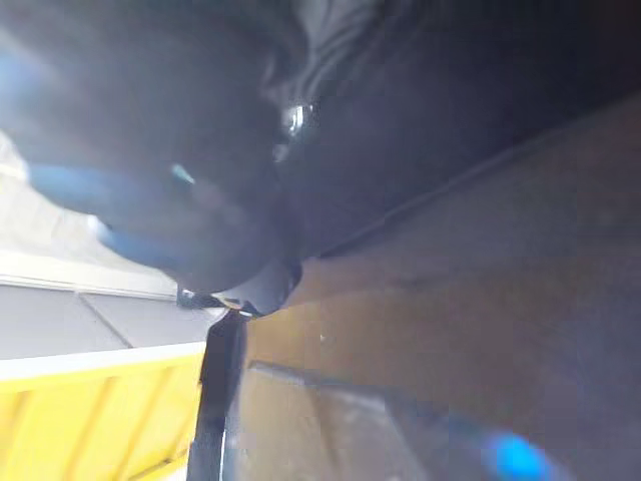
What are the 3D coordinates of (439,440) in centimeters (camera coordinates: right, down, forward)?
(2.2, 3.2, 5.1)

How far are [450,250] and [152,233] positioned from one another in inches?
3.10

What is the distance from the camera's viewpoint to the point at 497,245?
6.8 cm

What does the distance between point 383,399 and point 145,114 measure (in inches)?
4.47

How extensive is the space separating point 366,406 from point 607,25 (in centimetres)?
11.6

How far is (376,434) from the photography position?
0.11 meters

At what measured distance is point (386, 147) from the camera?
83 millimetres

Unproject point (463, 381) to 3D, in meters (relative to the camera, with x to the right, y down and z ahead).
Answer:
(0.026, 0.022, 0.051)

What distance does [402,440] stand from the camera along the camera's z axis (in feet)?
0.19

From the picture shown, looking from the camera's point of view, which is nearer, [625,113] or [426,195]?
[625,113]

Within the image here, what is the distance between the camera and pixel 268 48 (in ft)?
0.13

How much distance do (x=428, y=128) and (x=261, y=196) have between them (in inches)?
1.95

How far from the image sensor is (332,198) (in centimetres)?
10.0

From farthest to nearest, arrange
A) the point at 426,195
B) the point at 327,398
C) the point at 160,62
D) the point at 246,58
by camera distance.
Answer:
the point at 327,398
the point at 426,195
the point at 160,62
the point at 246,58

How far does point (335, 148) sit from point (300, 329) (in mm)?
59

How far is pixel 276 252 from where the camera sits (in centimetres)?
8.7

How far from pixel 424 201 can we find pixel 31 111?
98 millimetres

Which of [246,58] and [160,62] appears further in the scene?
[160,62]

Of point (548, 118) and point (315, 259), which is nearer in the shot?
point (548, 118)

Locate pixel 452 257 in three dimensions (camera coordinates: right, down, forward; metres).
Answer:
(0.034, 0.001, 0.073)

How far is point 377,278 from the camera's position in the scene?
101 millimetres

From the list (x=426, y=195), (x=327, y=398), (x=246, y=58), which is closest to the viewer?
(x=246, y=58)

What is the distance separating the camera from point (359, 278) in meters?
0.10
